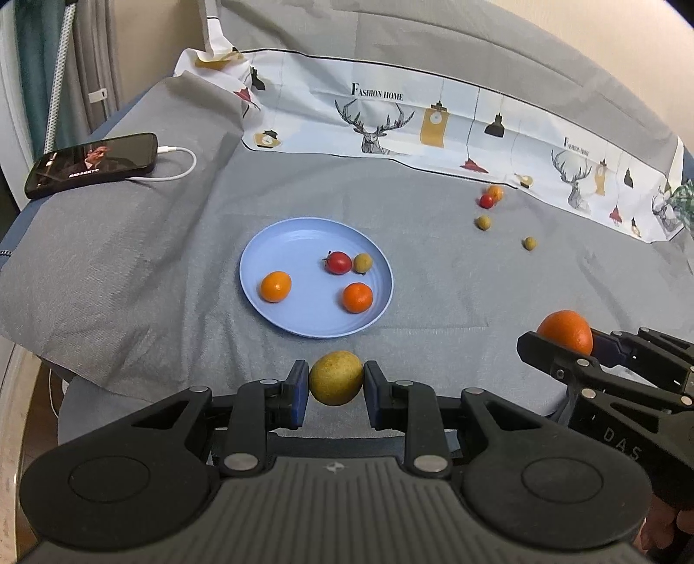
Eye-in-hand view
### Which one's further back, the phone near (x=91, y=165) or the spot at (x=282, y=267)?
spot at (x=282, y=267)

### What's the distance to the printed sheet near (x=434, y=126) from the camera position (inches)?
26.4

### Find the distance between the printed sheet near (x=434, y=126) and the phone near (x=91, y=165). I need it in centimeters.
69.5

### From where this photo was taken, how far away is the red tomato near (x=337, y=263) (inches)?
16.1

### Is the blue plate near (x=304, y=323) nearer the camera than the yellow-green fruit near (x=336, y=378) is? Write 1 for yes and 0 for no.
0

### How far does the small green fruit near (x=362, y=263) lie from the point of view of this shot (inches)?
16.6

